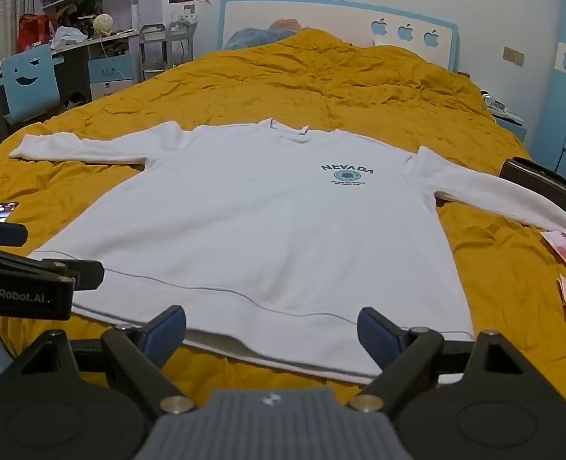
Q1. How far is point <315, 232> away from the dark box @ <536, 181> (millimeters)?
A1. 590 mm

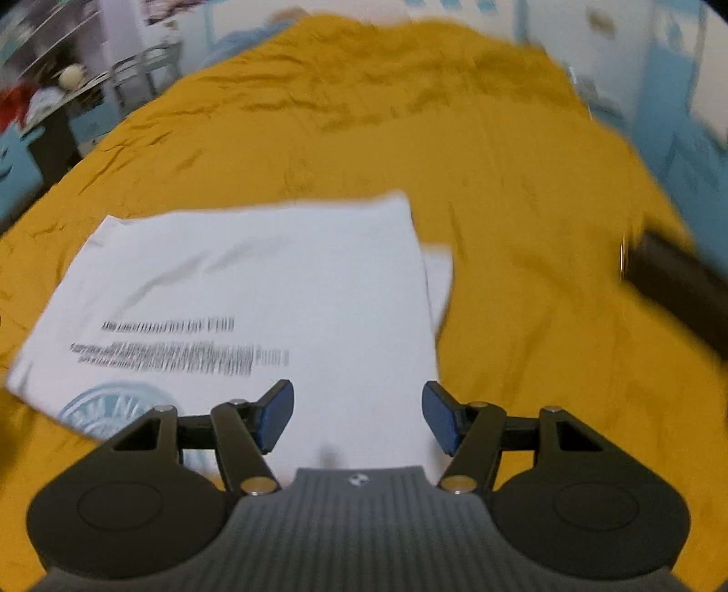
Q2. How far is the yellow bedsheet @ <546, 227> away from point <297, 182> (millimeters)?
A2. 335 mm

